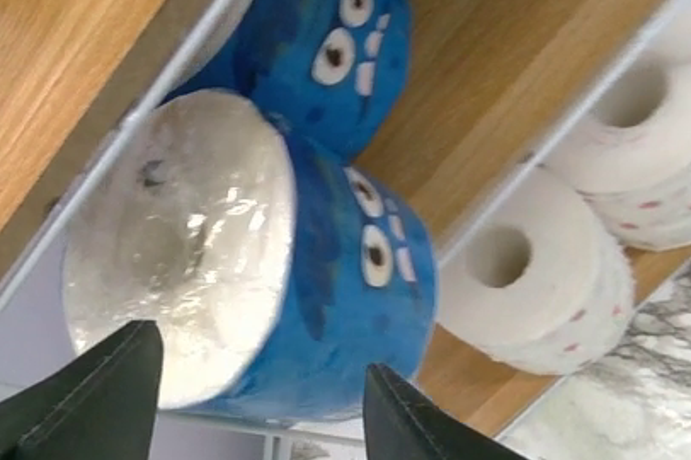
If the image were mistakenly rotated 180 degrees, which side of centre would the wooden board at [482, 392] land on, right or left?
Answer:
left
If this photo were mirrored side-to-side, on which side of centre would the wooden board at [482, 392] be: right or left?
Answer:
left
